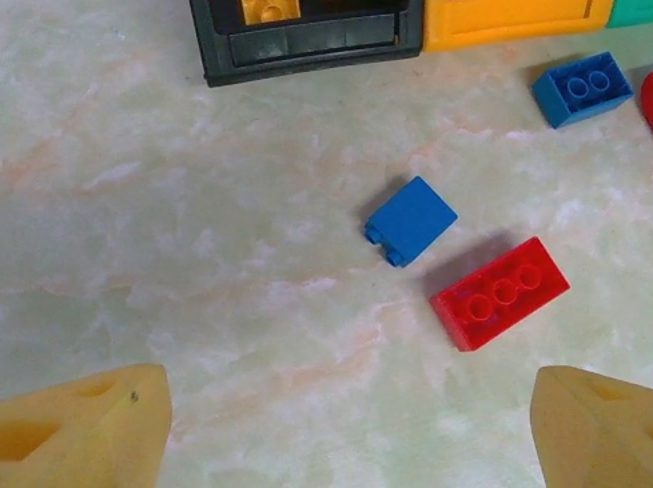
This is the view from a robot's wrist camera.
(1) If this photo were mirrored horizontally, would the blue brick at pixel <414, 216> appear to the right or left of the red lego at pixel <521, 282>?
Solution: right
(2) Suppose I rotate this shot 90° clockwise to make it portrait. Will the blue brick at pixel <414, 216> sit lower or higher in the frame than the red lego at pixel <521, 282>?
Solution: higher
